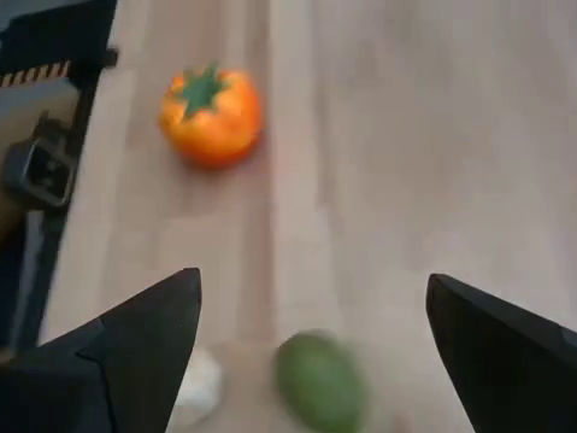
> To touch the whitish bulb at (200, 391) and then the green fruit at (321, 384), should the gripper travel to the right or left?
right
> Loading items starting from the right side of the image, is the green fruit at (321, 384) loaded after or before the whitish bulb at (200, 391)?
before
